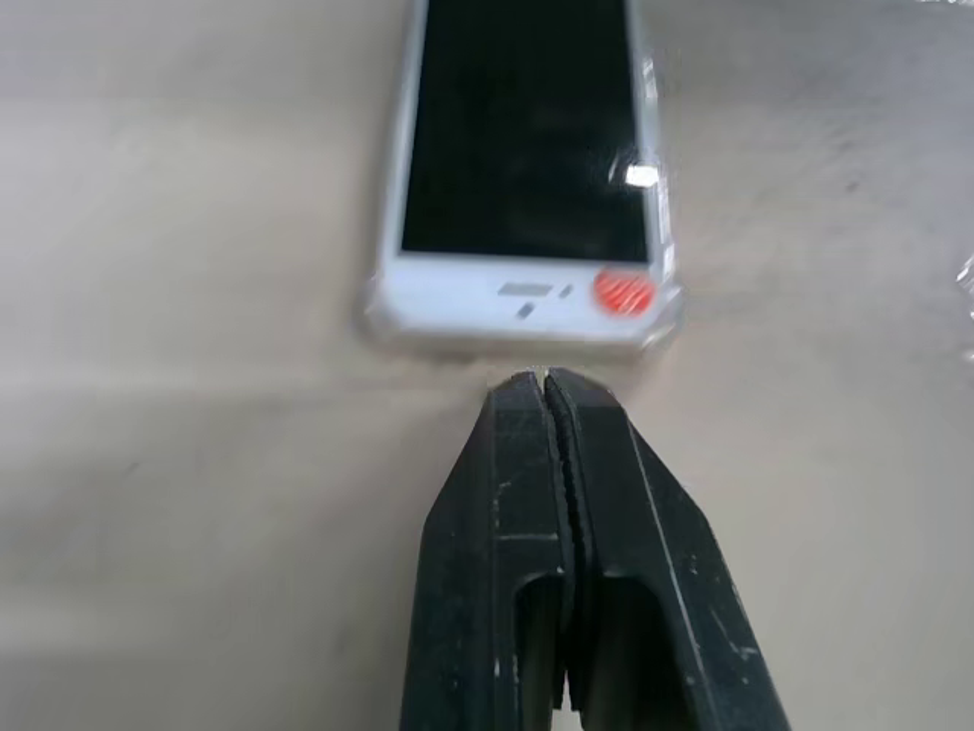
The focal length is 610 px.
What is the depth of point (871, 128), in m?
0.15
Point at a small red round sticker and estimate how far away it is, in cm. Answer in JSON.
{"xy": [624, 293], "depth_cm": 12.1}
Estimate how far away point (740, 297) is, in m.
0.12
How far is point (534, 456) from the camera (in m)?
0.07
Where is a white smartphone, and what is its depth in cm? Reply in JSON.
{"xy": [509, 259], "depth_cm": 12.4}
